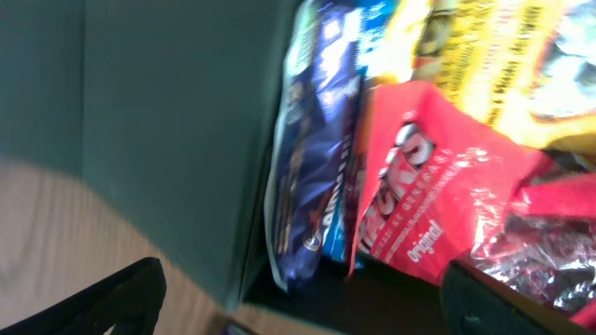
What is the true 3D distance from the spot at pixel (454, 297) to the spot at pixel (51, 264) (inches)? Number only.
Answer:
12.8
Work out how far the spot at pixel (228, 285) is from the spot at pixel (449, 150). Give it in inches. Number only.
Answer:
4.5
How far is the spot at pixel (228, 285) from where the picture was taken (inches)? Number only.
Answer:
5.5
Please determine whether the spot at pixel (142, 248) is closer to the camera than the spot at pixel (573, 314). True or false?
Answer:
false
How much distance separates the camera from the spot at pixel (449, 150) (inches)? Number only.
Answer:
4.9
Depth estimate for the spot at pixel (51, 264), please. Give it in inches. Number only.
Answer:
10.5
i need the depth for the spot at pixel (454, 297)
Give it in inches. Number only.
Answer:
3.4
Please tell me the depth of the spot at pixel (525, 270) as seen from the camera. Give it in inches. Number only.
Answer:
5.4
